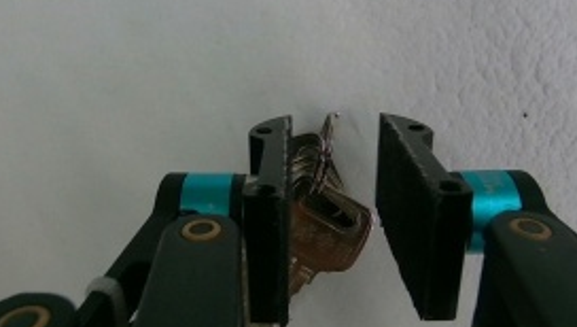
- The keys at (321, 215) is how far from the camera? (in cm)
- Estimated at 9.4 cm.
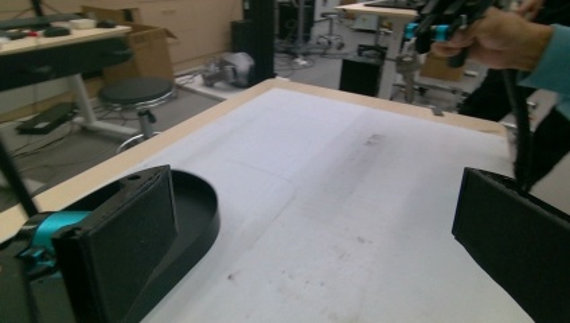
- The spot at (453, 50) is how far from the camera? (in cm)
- Estimated at 36.9 cm.
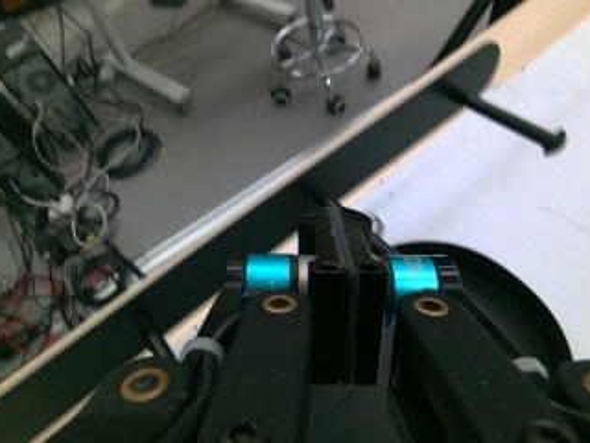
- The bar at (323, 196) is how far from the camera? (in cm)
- Estimated at 13.2 cm.
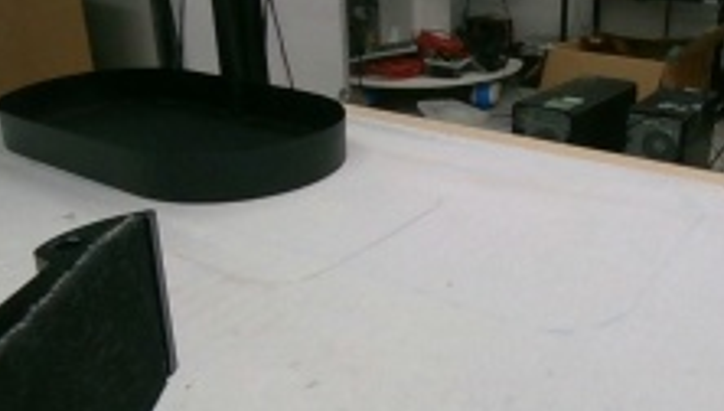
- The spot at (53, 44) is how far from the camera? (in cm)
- Estimated at 203.9 cm.
